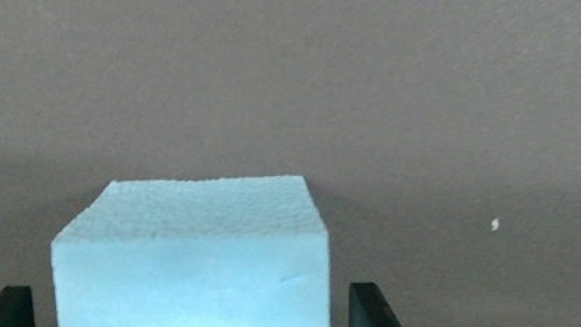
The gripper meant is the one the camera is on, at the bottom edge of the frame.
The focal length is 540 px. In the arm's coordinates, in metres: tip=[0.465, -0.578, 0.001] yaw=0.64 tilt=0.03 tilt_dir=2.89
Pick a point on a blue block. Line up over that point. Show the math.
Blue block: pixel (189, 298)
Going straight down, the gripper lands at: (193, 319)
Offset right in the image ≈ 0.004 m
Offset up in the image ≈ 0.028 m
Image right, in the arm's axes = (cos(yaw), sin(yaw)) = (cos(0.64), sin(0.64)) = (0.802, 0.597)
Image up, in the arm's axes = (-sin(yaw), cos(yaw)) = (-0.597, 0.802)
Move = offset right × image right + offset up × image up = 0.004 × (0.802, 0.597) + 0.028 × (-0.597, 0.802) = (-0.014, 0.025) m
New position = tip + move = (0.465, -0.578) + (-0.014, 0.025) = (0.451, -0.553) m
Distance to move = √((-0.014)² + 0.025²) = 0.029 m
Lined up before moving (within 0.02 m)? 0.029 ≥ 0.02, so no
